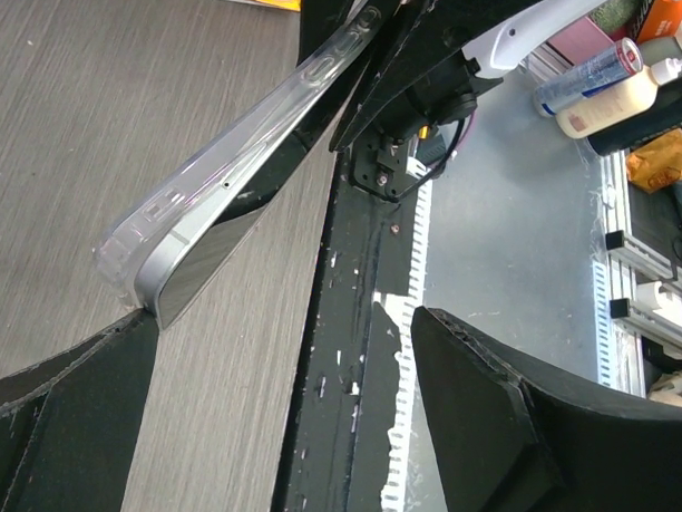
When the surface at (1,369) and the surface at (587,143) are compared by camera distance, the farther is the surface at (587,143).
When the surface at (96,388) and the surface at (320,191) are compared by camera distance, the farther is the surface at (320,191).
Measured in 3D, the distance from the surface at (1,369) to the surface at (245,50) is 35.9cm.
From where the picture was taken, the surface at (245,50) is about 47.9cm away.
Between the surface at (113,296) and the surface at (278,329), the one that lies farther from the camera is the surface at (278,329).
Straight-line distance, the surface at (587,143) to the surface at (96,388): 91.5cm.
